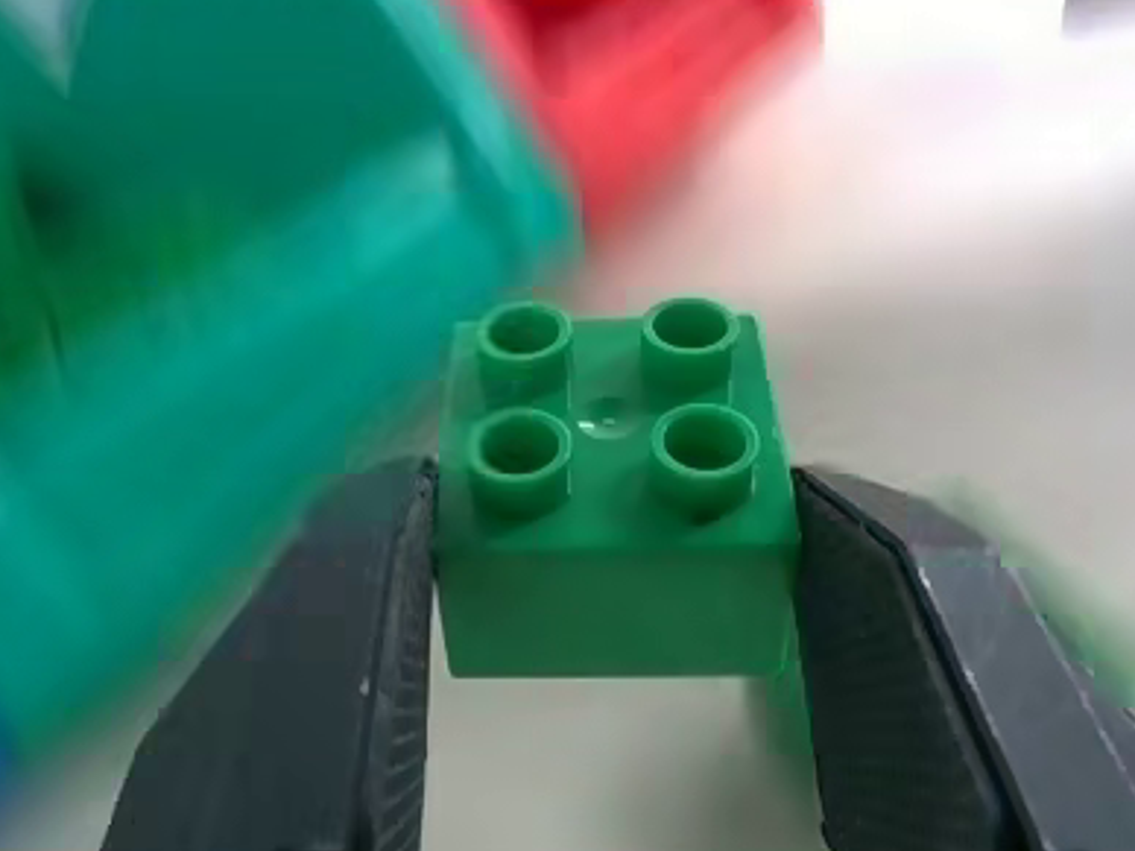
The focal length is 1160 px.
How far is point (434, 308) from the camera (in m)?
0.181
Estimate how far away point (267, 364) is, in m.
0.153
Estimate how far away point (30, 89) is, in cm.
25.6
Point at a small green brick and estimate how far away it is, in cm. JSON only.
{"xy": [621, 522], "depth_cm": 10.1}
